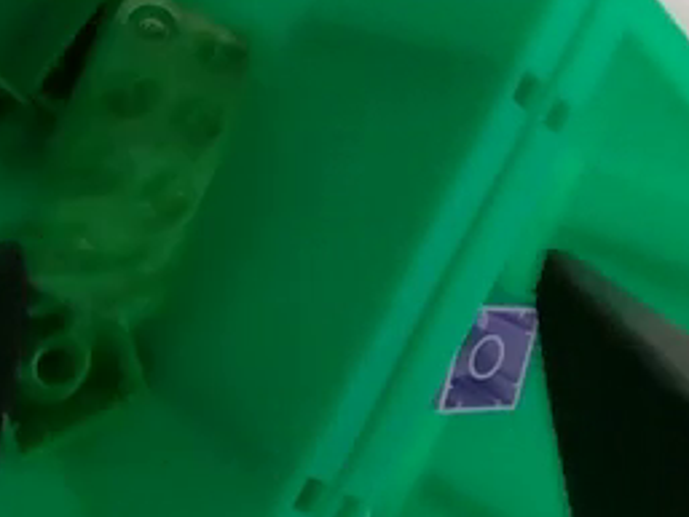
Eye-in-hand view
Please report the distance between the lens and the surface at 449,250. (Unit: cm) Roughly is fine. Maybe 20 cm.
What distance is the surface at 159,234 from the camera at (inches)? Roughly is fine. 9 in.
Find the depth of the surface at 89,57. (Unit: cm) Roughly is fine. Roughly 21 cm.
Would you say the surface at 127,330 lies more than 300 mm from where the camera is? No
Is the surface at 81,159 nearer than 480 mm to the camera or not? Yes
